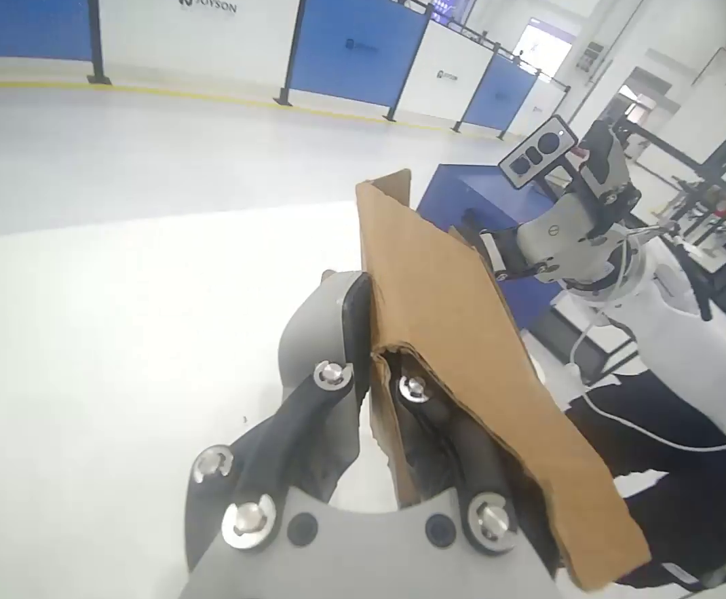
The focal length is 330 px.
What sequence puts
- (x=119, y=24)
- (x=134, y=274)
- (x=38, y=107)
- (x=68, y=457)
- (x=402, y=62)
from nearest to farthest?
1. (x=68, y=457)
2. (x=134, y=274)
3. (x=38, y=107)
4. (x=119, y=24)
5. (x=402, y=62)

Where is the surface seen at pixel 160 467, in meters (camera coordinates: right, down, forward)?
(-0.198, 0.163, 0.311)

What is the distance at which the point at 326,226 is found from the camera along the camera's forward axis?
2.290ft

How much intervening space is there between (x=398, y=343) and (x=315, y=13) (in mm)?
3532

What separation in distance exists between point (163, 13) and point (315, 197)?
1.697m

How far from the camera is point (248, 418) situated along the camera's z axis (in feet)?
1.220

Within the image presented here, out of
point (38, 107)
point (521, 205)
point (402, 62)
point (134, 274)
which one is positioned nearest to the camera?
point (134, 274)

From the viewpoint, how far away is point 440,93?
3.961 m

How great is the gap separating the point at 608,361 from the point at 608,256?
2.209 m

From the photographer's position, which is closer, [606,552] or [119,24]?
[606,552]

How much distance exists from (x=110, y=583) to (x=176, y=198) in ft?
5.972

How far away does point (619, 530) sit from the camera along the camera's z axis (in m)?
0.065

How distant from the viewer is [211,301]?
0.468 m

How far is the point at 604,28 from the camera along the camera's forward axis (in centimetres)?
417.9

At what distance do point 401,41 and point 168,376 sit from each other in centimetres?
395.9

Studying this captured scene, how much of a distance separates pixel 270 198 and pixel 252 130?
91.5cm

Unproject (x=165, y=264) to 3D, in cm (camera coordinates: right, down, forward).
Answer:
(-29.3, -5.2, 48.5)

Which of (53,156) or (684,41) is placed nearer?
(53,156)

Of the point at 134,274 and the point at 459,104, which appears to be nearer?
the point at 134,274

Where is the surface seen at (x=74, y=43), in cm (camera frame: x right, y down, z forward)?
(-190.5, -168.8, 200.9)

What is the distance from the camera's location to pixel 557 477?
0.070 m

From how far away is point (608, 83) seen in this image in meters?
4.405

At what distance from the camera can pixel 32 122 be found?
67.92 inches
